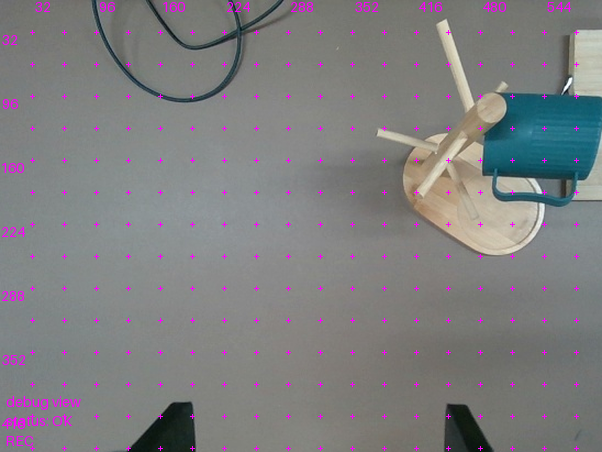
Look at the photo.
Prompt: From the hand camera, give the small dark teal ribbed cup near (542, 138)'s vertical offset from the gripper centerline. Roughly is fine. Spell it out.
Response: Up by sixteen centimetres.

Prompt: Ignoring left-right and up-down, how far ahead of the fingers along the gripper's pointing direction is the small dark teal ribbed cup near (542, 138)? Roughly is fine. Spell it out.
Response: Twenty-three centimetres.

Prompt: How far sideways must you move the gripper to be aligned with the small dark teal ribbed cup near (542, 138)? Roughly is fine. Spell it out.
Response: Right by nineteen centimetres.

